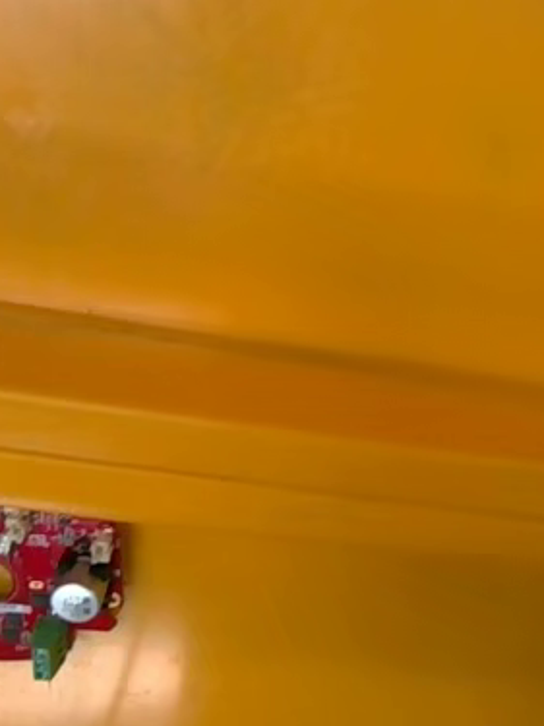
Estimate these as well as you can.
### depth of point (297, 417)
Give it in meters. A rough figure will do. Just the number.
0.20

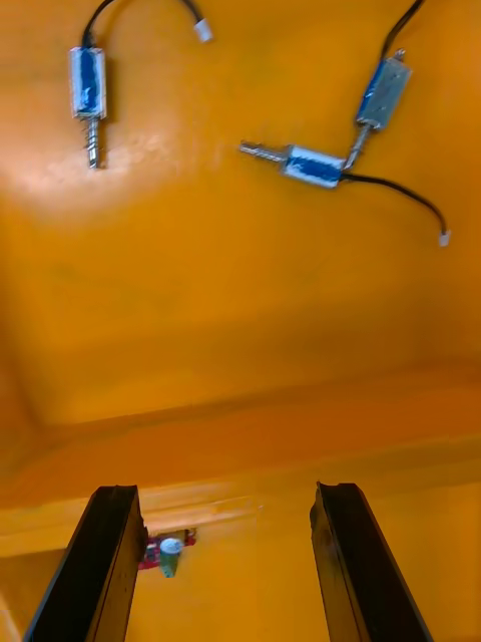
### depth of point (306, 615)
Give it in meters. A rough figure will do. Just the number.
0.32

